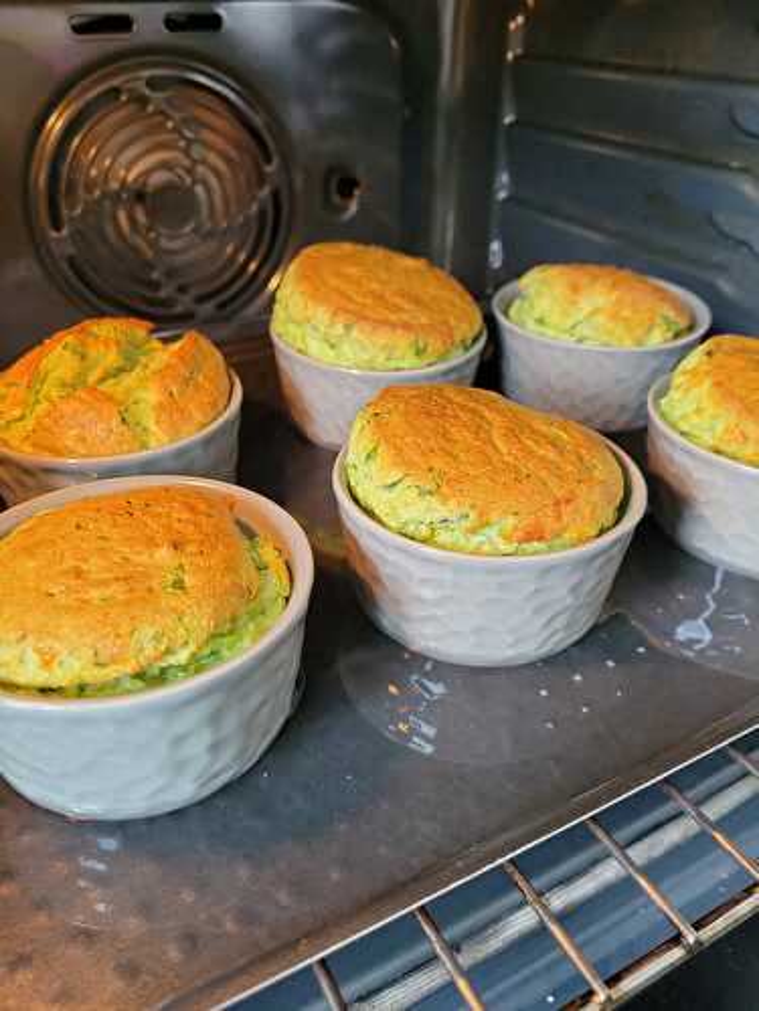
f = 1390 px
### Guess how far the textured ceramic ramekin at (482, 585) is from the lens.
17.4 in from the camera.

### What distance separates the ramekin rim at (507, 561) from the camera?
It's 17.2 in away.

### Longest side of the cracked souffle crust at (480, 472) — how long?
Approximately 3.6 in.

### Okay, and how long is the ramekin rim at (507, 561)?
Estimated 4.0 in.

